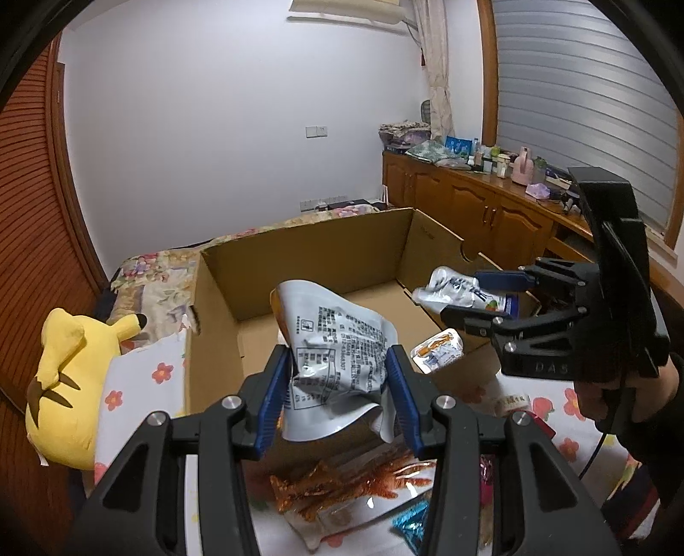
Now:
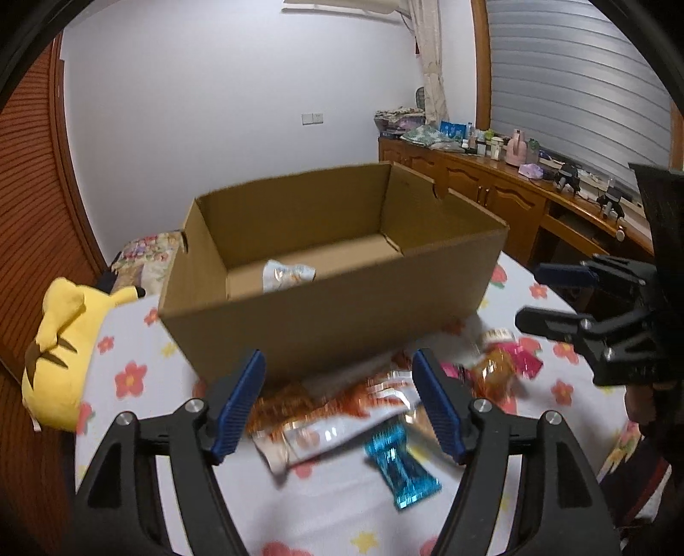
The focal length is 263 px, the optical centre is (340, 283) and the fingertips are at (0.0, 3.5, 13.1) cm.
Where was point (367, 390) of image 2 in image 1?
[394, 473]
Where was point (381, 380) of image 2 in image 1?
[407, 461]
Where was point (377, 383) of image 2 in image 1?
[404, 466]
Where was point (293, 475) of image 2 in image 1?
[325, 545]
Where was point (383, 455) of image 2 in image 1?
[410, 530]
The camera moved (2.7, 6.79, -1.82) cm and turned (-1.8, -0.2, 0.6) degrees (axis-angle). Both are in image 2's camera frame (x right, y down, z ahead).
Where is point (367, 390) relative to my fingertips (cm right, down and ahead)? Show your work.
In image 1: (394, 473)
Lens distortion: too large to triangulate
Estimated depth ~ 20.4 cm
Right of the camera ~ 2.3 cm
Down from the camera ~ 8.8 cm
Offset = (right, down, depth) - fingertips = (2.3, 8.8, 20.4) - (0.0, 3.5, 13.1) = (2.3, 5.3, 7.3) cm
Would the fingertips close on that exact spot? no
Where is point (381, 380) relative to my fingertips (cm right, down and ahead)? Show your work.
In image 1: (407, 461)
Lens distortion: too large to triangulate
Estimated depth ~ 21.2 cm
Right of the camera ~ 3.5 cm
Down from the camera ~ 8.2 cm
Offset = (right, down, depth) - fingertips = (3.5, 8.2, 21.2) - (0.0, 3.5, 13.1) = (3.5, 4.7, 8.1) cm
Would the fingertips close on that exact spot? no
